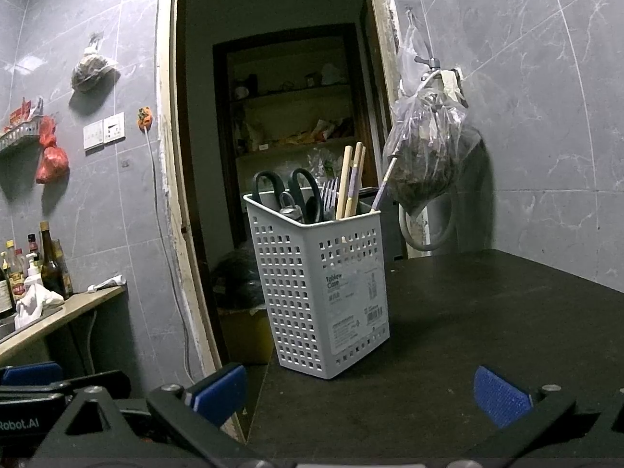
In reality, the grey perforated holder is 13.0 centimetres wide.
